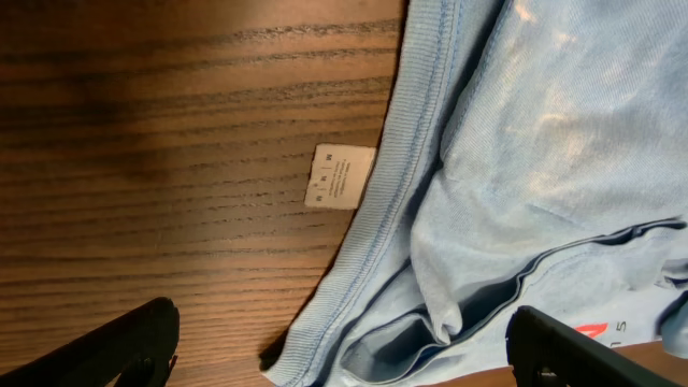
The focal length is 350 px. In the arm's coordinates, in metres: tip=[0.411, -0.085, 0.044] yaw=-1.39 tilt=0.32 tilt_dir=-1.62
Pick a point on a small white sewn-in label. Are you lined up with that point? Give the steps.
Small white sewn-in label: at (342, 161)
Spot straight below the gripper: (301, 215)
Error right in the picture: about 0.016 m
Error up in the picture: about 0.021 m
Picture right, in the arm's axes = (cos(yaw), sin(yaw)) = (cos(-1.39), sin(-1.39)) = (0.180, -0.984)
Picture up, in the arm's axes = (-sin(yaw), cos(yaw)) = (0.984, 0.180)
Move = error right * picture right + error up * picture up = 0.016 * (0.180, -0.984) + 0.021 * (0.984, 0.180) = (0.024, -0.012) m
Target = tip + move = (0.411, -0.085) + (0.024, -0.012) = (0.435, -0.097) m
Distance to move = sqrt(0.024^2 + (-0.012)^2) = 0.027 m
Lined up (within 0.02 m)? 0.027 >= 0.02, so no
